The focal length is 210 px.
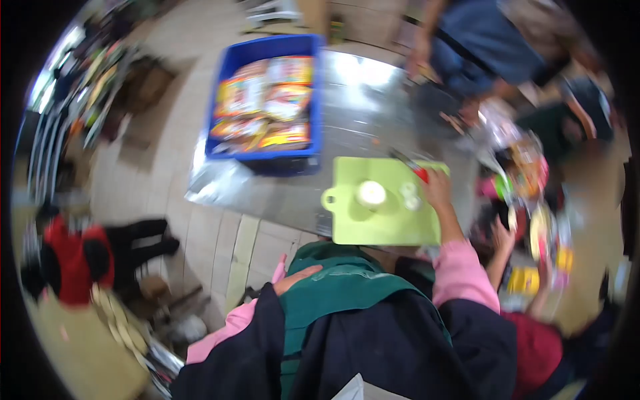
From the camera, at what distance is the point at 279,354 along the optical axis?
0.169 m

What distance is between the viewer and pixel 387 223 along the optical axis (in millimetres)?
529

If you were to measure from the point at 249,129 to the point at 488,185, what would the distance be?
0.829 meters

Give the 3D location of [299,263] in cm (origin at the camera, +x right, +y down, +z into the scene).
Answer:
(-8.0, 18.2, 65.3)

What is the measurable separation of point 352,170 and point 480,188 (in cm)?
50.2

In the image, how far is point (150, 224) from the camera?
133.3 centimetres

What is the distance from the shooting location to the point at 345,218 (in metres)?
0.545

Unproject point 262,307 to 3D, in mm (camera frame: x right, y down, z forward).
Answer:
(-86, 139, 255)

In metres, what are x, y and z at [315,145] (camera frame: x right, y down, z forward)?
(-0.020, -0.145, 0.454)

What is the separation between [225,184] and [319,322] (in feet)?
1.675

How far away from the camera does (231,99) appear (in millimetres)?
468

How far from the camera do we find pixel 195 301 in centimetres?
134.5

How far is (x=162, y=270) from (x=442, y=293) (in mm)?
1934

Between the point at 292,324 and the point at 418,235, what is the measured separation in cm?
44.0

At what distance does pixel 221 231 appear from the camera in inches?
51.35

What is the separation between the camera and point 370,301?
8.35 inches

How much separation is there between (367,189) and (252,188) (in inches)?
12.81

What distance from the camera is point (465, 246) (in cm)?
34.7
